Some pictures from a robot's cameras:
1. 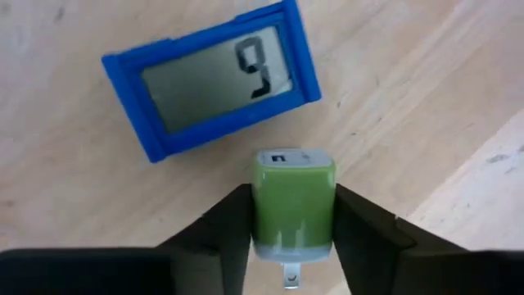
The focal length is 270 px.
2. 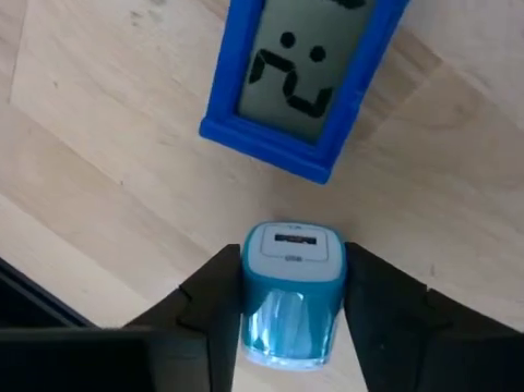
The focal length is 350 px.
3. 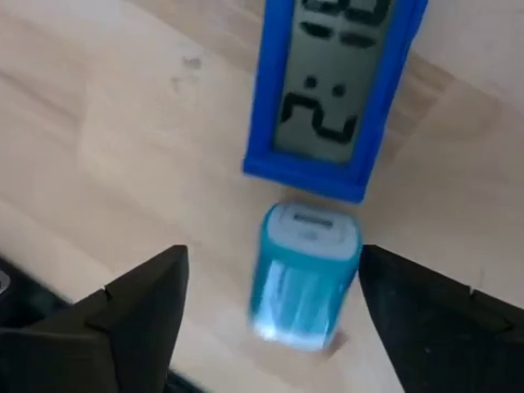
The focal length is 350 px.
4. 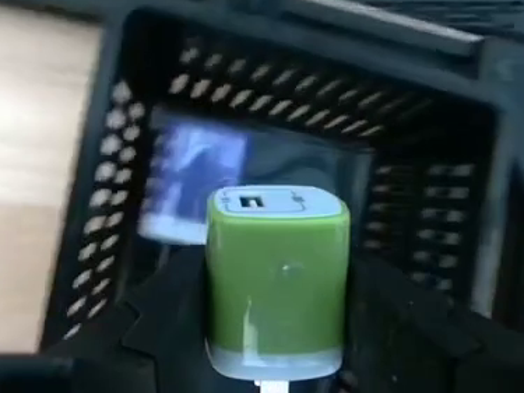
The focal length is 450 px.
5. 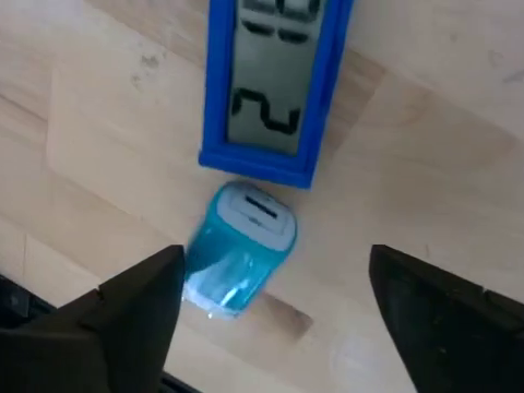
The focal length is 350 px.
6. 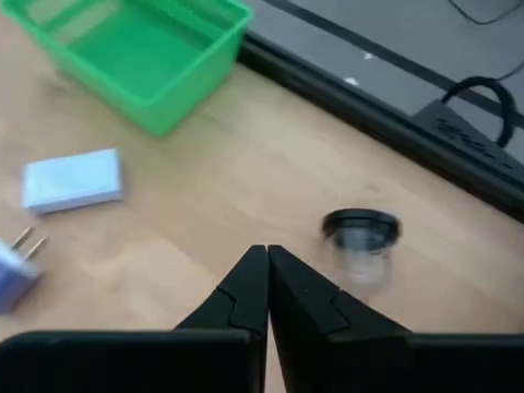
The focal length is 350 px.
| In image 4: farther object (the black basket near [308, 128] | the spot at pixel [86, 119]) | the black basket near [308, 128] |
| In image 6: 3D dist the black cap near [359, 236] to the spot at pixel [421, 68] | 137.6 cm |
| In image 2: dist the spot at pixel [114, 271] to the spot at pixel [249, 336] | 9.3 cm |
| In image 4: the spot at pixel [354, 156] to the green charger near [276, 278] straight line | 9.7 cm |
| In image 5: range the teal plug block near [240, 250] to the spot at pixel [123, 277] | 3.6 cm |
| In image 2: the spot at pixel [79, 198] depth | 14.3 cm |
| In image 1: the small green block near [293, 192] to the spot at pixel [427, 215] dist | 10.0 cm |
